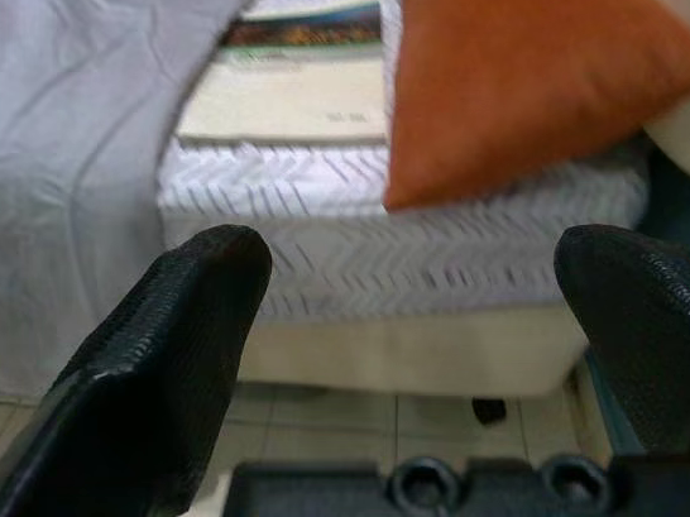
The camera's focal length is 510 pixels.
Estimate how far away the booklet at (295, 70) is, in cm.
60.5
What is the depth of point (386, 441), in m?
0.78
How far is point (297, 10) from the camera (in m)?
0.72
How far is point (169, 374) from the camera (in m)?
0.06
